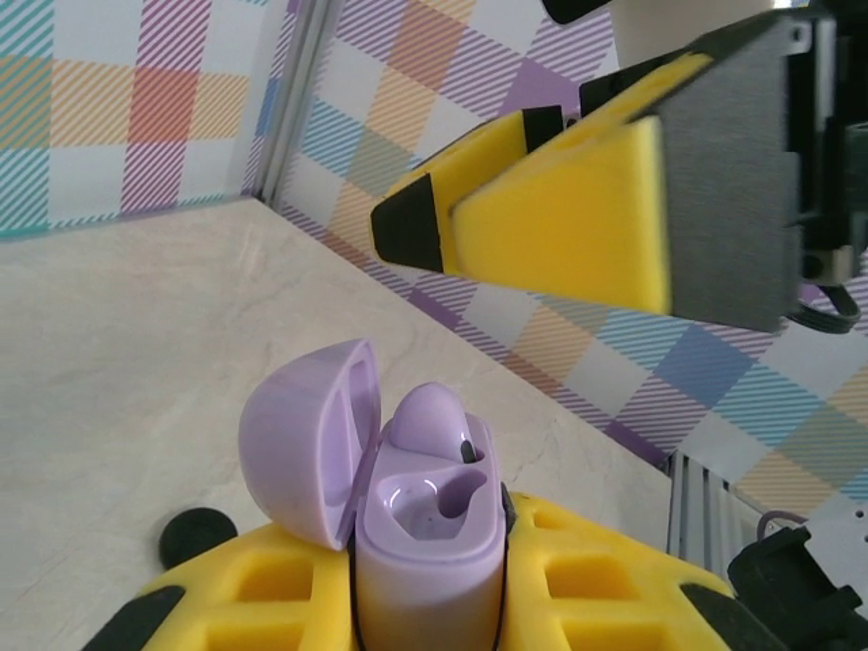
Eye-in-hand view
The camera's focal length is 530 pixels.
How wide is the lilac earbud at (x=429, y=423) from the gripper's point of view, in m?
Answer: 0.012 m.
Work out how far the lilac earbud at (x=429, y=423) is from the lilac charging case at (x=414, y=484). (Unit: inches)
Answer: 0.5 in.
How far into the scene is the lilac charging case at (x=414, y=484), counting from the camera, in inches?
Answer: 3.0 in.
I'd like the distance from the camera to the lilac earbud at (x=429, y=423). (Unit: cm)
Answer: 8.6 cm.
